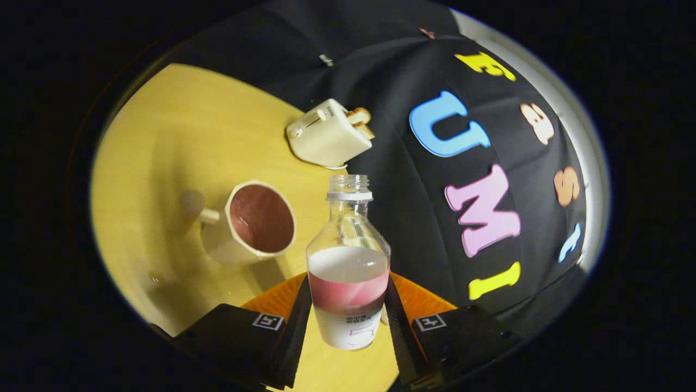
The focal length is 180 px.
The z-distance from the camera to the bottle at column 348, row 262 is 10.3 cm.
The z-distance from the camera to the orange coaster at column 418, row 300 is 9.4 cm.
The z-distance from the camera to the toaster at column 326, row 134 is 38.9 cm.
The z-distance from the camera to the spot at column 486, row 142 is 55.3 cm.
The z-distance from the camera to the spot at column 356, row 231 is 11.2 cm.
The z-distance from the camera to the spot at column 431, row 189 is 66.4 cm.
